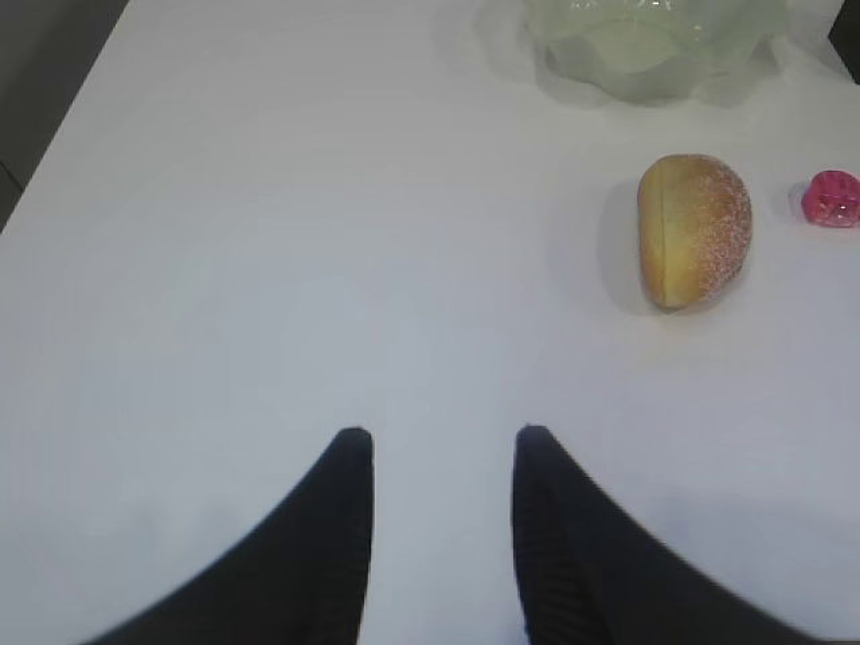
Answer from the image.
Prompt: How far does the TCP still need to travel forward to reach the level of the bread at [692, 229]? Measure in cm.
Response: 26.1 centimetres

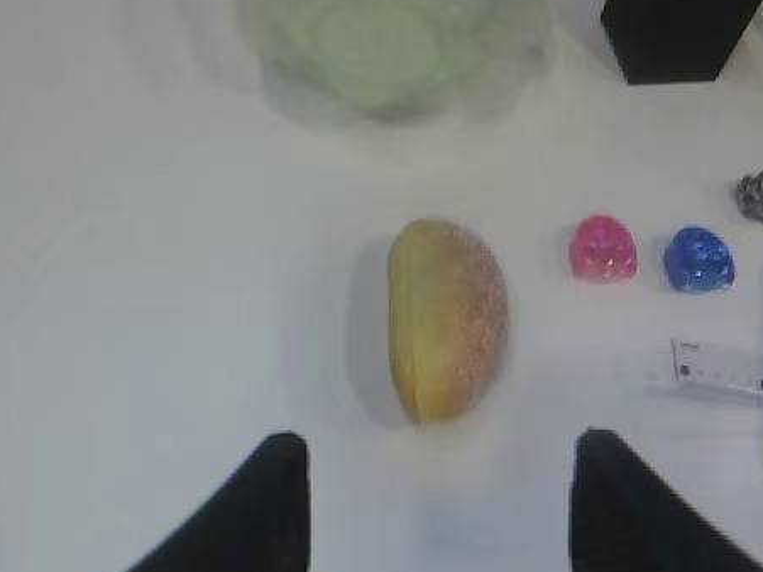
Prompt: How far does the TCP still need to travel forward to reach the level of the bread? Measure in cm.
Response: 26.5 centimetres

